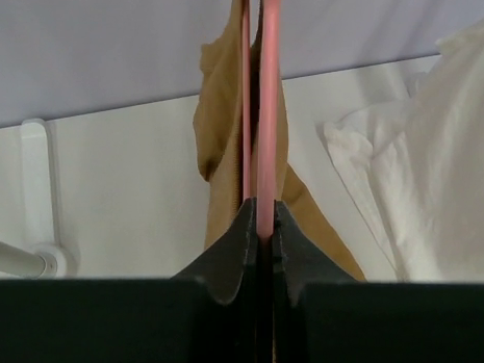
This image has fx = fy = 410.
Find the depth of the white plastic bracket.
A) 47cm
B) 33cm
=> A
